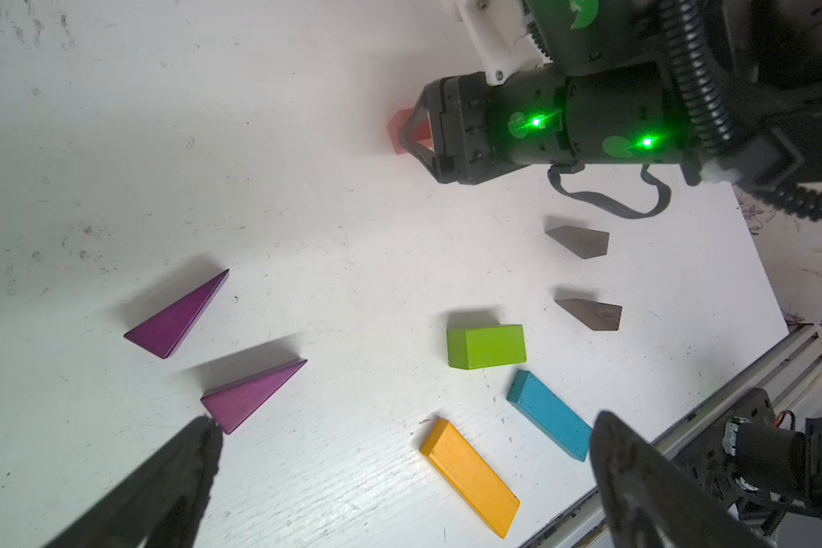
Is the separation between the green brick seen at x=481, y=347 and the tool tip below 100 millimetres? No.
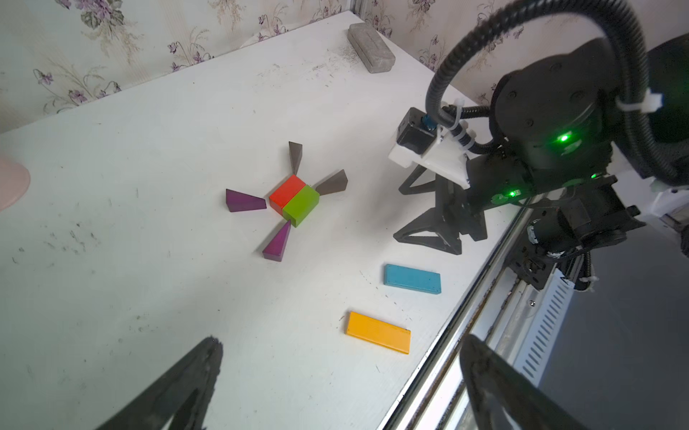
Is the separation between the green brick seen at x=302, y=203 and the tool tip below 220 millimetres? No.
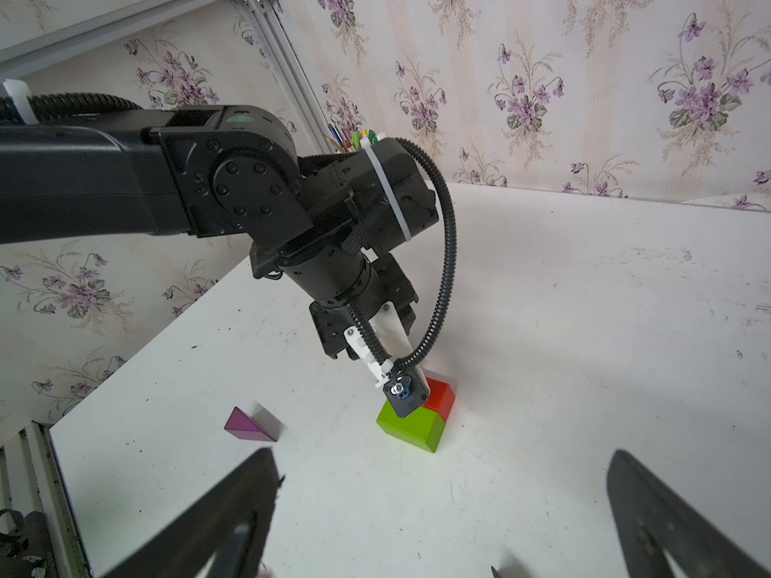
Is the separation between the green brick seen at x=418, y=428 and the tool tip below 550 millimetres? Yes.
